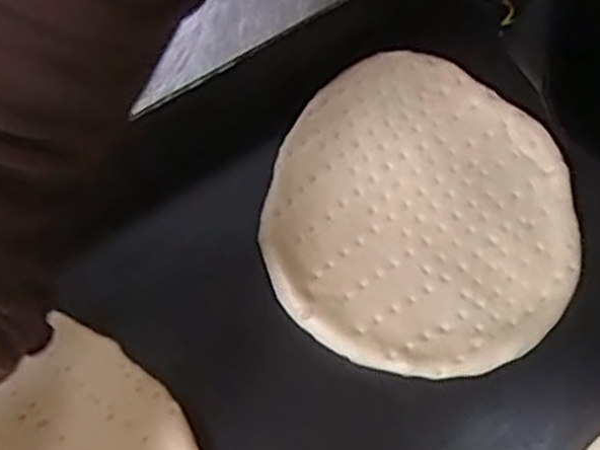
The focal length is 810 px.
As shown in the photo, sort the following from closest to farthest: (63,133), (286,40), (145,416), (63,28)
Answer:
(63,28) < (63,133) < (145,416) < (286,40)

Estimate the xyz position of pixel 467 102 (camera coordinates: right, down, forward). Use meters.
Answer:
(0.076, -0.056, 0.370)

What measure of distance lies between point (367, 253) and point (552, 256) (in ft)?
0.26

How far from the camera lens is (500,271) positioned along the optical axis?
13.48 inches

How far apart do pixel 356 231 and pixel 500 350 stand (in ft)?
0.25

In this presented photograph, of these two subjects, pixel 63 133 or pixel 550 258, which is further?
pixel 550 258

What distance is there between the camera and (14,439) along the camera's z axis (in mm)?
305

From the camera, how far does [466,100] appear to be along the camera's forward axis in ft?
1.21

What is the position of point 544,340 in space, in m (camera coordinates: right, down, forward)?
(0.099, 0.047, 0.329)

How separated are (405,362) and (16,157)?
175mm

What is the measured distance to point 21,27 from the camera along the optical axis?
192 millimetres

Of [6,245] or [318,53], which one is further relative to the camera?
[318,53]

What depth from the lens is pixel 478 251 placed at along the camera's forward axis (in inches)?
13.61

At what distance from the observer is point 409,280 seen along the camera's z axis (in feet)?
1.11

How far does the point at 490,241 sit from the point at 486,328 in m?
0.04

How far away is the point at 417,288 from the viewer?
1.108 ft

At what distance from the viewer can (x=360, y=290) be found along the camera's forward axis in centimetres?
33.4

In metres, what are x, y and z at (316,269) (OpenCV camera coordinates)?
(0.007, 0.018, 0.336)

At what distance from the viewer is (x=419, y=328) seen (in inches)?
13.00

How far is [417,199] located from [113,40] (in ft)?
0.59

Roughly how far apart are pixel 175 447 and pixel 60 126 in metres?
0.14

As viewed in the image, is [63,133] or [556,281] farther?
[556,281]

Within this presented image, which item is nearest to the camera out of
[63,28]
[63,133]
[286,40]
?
[63,28]
